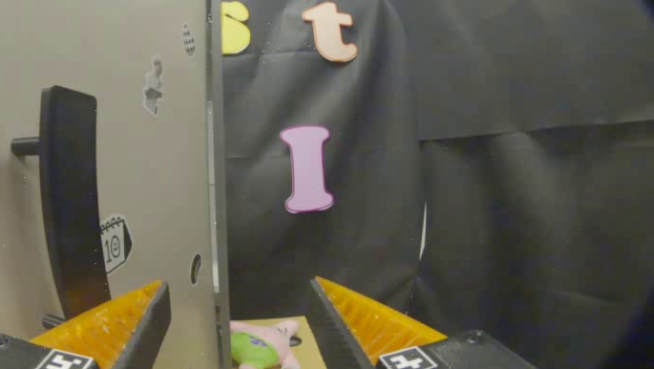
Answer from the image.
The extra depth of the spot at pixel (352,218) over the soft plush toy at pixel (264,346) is 40.6cm.
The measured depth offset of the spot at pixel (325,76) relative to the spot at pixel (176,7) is 68.1cm.
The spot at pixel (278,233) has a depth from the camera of 96.7cm.
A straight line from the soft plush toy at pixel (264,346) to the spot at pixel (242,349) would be 5.3cm long.
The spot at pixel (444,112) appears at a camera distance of 90.6cm.
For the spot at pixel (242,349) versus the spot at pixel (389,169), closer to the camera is the spot at pixel (242,349).
